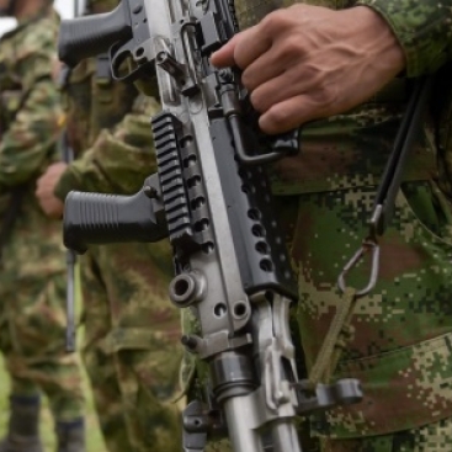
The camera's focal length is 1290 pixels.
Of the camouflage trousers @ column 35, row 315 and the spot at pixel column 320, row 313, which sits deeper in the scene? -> the camouflage trousers @ column 35, row 315
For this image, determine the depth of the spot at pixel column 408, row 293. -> 106.0 in
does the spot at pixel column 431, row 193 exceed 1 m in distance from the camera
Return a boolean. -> true
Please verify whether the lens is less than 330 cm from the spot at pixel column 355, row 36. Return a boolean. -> true
